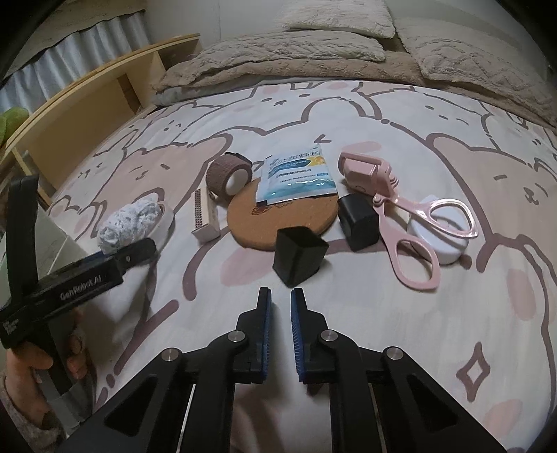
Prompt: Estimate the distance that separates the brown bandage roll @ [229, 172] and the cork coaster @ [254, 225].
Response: Approximately 5.7 centimeters

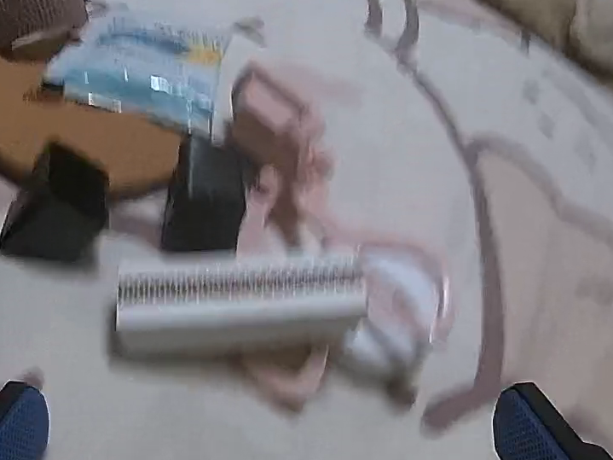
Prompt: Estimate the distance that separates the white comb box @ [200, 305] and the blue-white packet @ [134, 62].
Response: Approximately 11.6 centimeters

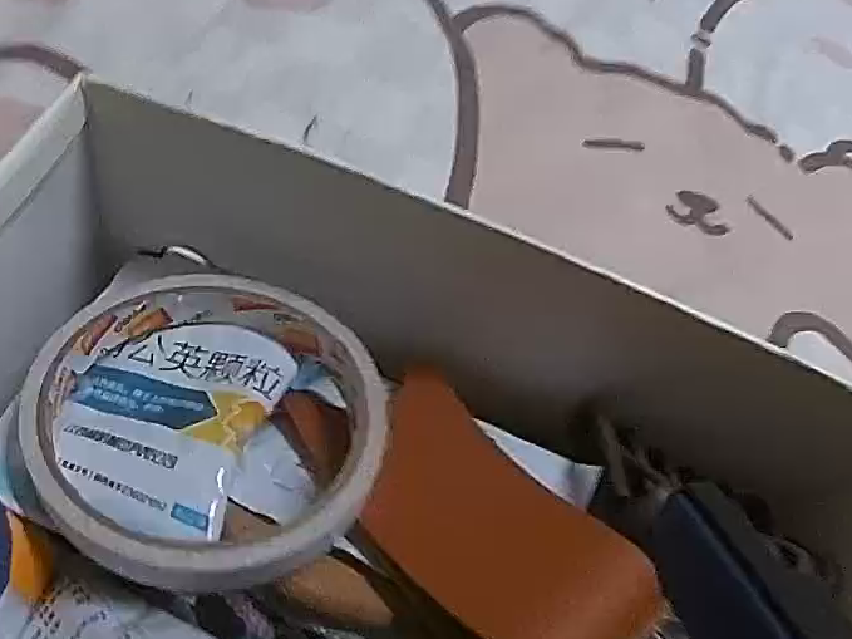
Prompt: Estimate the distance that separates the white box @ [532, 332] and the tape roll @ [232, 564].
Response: Approximately 10.0 centimeters

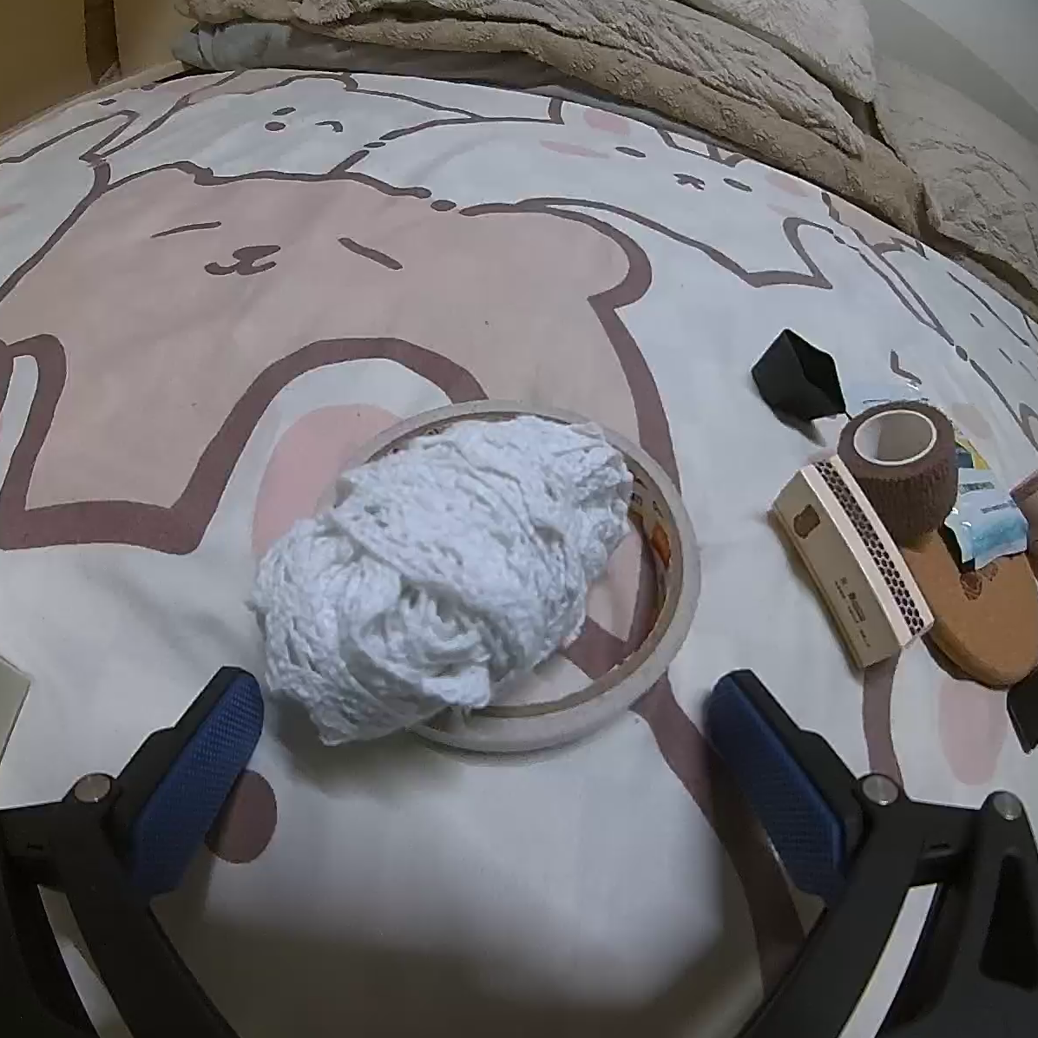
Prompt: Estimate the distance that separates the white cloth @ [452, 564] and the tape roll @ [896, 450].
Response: Approximately 14.5 centimeters

